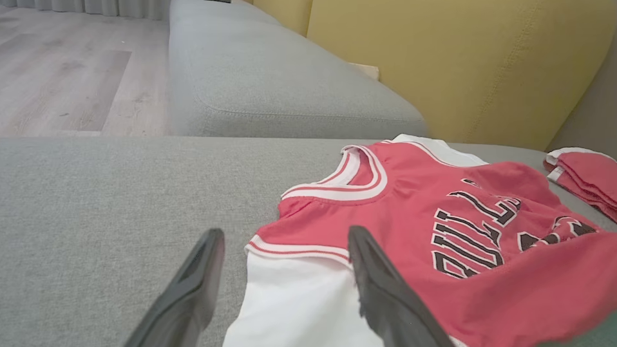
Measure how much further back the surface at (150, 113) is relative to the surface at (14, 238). 1098 mm
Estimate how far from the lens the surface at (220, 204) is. 259 mm
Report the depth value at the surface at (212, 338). 160 mm
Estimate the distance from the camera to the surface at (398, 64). 968 mm
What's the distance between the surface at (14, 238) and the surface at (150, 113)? 1225 mm
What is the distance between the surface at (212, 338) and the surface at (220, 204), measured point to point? 120 mm
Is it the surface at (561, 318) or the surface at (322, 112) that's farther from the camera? the surface at (322, 112)
